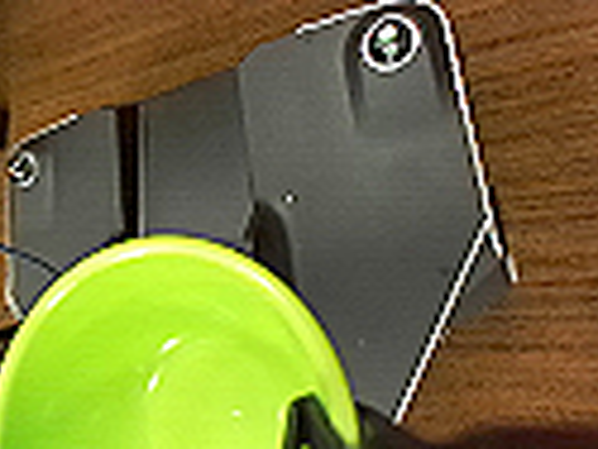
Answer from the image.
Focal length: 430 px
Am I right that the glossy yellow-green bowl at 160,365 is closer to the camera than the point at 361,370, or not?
Yep.
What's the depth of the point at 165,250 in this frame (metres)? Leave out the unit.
0.134
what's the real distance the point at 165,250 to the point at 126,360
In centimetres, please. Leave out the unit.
5.6
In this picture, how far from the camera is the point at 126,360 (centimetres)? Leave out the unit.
16.0
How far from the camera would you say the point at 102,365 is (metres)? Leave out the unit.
0.155
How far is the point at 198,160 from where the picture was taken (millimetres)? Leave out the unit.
567
